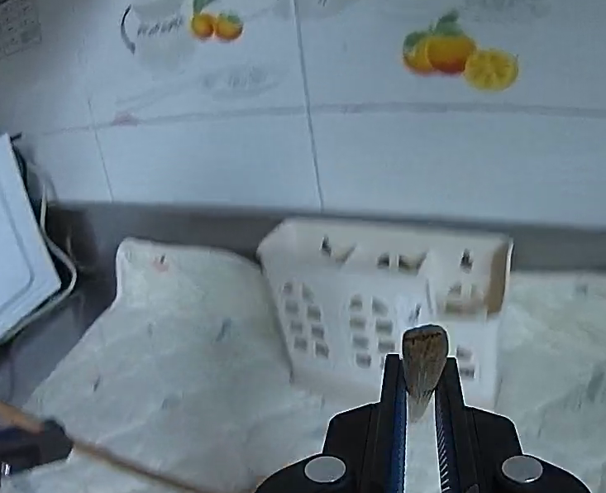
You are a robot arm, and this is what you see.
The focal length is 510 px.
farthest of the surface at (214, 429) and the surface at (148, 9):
The surface at (148, 9).
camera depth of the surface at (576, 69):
351 mm.
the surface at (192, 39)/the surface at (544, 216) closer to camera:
The surface at (544, 216).
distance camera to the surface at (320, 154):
501 mm.
